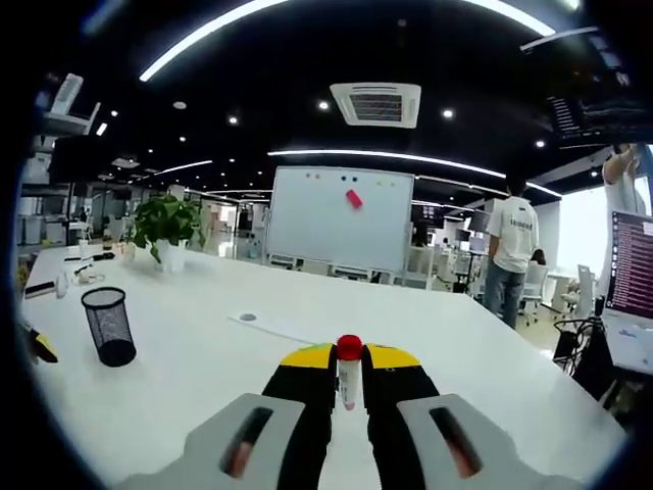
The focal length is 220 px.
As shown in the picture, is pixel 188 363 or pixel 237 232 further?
pixel 237 232

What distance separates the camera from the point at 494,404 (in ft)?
0.628

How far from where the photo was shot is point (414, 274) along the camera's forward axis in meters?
2.458

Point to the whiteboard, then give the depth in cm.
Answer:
(339,221), 129.4 cm

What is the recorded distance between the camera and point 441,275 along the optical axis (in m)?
4.605

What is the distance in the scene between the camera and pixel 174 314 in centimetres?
36.3

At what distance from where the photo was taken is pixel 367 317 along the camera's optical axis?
55.2 cm

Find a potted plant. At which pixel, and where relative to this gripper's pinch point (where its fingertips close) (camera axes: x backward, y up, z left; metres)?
[166,229], offset (-0.448, 0.131, 0.635)

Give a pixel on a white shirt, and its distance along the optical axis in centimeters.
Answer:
(507, 255), 140.3 centimeters

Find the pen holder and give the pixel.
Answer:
(108, 325)

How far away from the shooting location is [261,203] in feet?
14.550

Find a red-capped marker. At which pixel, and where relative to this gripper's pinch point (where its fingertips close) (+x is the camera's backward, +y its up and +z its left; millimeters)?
(349,372), offset (13, -17, 7)

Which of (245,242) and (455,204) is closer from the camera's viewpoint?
(245,242)

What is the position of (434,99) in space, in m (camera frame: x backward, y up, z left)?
(-2.067, 1.926, -1.172)

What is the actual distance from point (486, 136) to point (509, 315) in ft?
9.102

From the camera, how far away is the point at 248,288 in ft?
2.217

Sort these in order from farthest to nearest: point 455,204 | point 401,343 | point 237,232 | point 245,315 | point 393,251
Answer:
1. point 455,204
2. point 237,232
3. point 393,251
4. point 245,315
5. point 401,343

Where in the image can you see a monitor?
[634,286]

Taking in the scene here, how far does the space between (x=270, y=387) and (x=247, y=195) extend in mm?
5086

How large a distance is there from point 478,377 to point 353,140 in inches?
155.02

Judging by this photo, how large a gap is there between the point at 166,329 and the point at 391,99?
8.573ft

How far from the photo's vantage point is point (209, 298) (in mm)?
514

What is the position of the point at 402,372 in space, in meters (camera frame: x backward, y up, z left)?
(-0.076, -0.050, -0.025)
